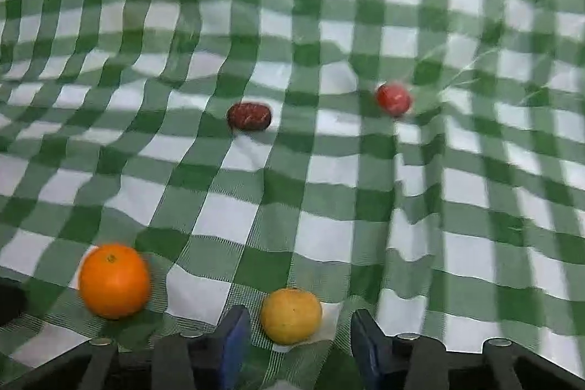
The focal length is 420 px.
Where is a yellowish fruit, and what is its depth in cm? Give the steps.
Position in the image: (291, 312)
Edge pixels: (260, 316), (321, 316)
Size in pixels = 321 − 260 = 61 px
True size ≈ 2.8 cm
Distance from the camera = focal length × true size / size in pixels = 420 × 2.8 / 61 = 19.3 cm
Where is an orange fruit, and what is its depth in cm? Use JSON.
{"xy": [115, 280], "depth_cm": 18.0}
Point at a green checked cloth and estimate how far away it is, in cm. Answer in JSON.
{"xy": [72, 15], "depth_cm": 36.9}
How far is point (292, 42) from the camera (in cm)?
36.0
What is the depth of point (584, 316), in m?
0.21
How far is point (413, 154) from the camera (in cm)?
28.8
